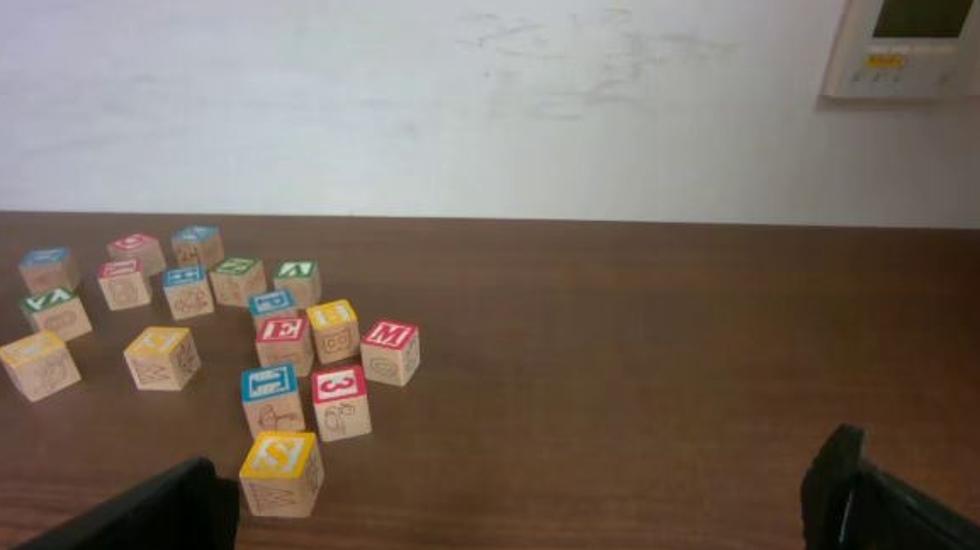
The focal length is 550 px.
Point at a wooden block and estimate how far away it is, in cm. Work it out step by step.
Pixel: (282, 472)
Endpoints: (281, 432), (281, 516)
Size in pixels = 516 - 432 = 84 px
Physical size ~ 4.3 cm
Distance from the camera = focal length * physical size / size in pixels = 550 * 4.3 / 84 = 28.2 cm
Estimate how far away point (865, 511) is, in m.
0.079
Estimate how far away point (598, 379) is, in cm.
38.6
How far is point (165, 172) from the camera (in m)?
0.608
